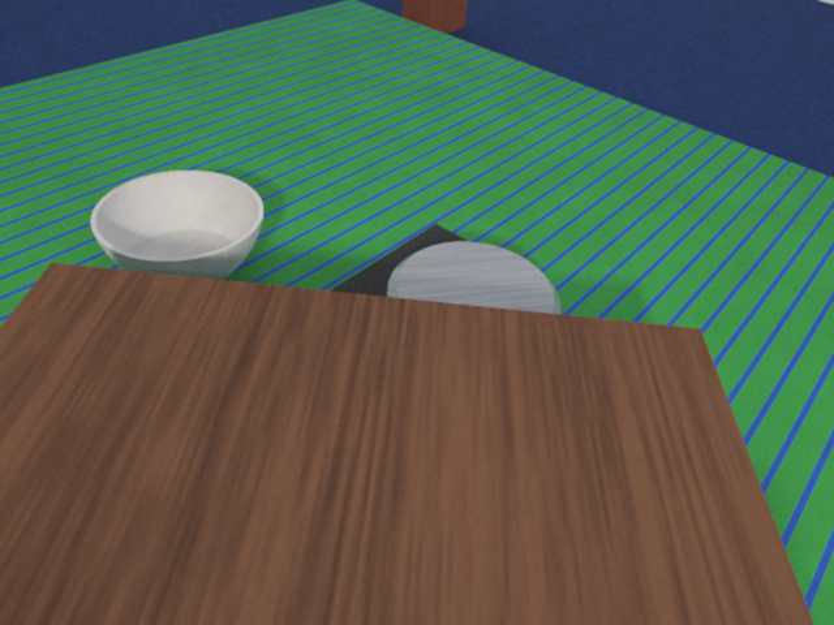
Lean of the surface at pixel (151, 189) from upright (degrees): 16
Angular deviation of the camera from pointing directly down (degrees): 49
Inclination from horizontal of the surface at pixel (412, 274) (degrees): 0
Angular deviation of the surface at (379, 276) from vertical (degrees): 90
